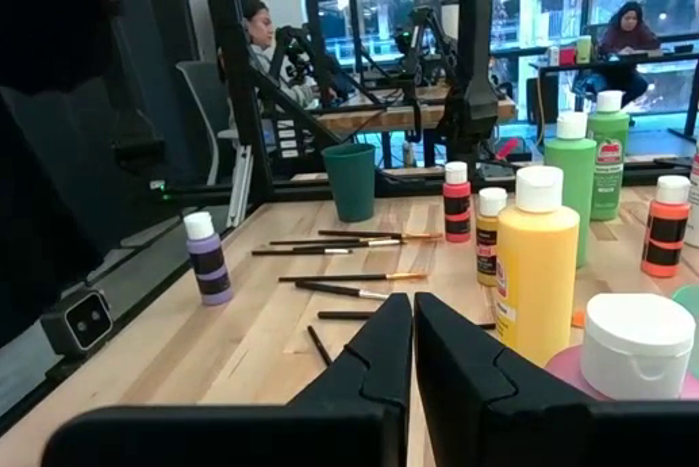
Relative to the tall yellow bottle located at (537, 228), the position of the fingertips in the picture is lower.
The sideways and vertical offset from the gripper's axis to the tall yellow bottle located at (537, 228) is 8.2 centimeters to the right and 2.7 centimeters down.
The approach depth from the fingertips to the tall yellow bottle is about 14.9 centimeters.
